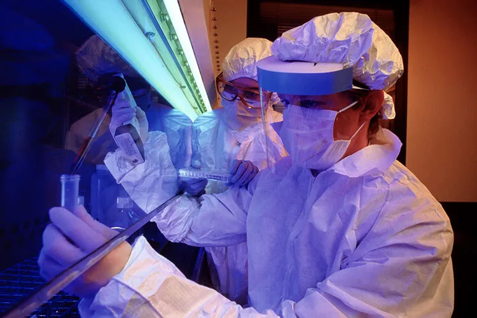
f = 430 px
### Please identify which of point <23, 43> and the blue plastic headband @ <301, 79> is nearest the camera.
Point <23, 43>, it seems.

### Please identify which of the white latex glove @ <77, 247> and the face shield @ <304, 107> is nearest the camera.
The white latex glove, it seems.

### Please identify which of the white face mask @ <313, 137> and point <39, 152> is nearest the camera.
Point <39, 152>, it seems.

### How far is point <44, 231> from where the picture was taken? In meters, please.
About 0.502 m.

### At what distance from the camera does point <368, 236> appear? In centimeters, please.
Close to 81.7 cm.

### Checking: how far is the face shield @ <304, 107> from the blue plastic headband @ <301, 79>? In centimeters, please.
I get 9.6 cm.

